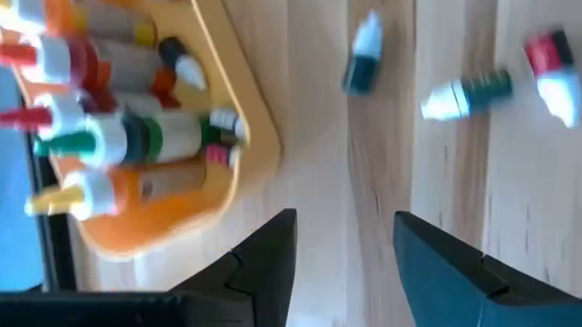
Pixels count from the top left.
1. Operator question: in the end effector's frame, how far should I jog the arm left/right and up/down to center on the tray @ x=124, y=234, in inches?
Move 6.0 inches left and 2.8 inches down.
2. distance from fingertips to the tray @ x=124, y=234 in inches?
Looks like 8.0 inches.
